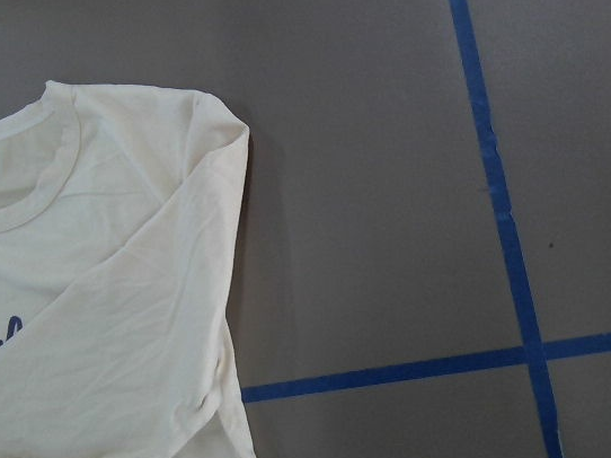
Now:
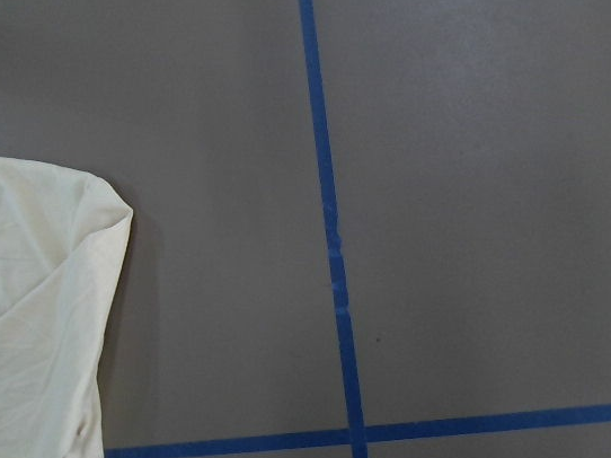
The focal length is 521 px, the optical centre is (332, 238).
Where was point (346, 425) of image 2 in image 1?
[520, 343]
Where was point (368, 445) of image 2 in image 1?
[548, 362]
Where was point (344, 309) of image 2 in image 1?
[506, 214]
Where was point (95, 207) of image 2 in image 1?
[208, 124]
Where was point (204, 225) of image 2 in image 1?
[332, 135]
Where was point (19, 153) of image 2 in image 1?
[113, 79]
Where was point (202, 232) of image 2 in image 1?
[330, 144]
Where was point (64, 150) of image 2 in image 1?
[163, 70]
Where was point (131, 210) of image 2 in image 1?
[247, 127]
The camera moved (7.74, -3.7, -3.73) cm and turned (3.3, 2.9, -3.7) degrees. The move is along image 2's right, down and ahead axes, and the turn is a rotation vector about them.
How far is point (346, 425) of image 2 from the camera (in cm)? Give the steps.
Match in image 1: (520, 343)
Lens distortion: small
With the camera's turn undone = (520, 343) rotated by (-3.3, -2.9, 3.7) degrees = (485, 384)
Shift in x = 485 - 346 = 139 px
Pixels from centre = 485 - 332 = 153 px
Depth = (focal length × move right - pixels from centre × move ahead) / shift = (521 × 7.74 - 153 × (-3.73)) / 139 = (4032.54 - (-570.69)) / 139 = 4603.23 / 139 = 33.1 cm
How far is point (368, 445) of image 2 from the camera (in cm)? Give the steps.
Match in image 1: (548, 362)
Lens distortion: small
With the camera's turn undone = (548, 362) rotated by (-3.3, -2.9, 3.7) degrees = (512, 404)
Shift in x = 512 - 368 = 144 px
Pixels from centre = 512 - 332 = 180 px
Depth = (focal length × move right - pixels from centre × move ahead) / shift = (521 × 7.74 - 180 × (-3.73)) / 144 = (4032.54 - (-671.4)) / 144 = 4703.94 / 144 = 32.7 cm
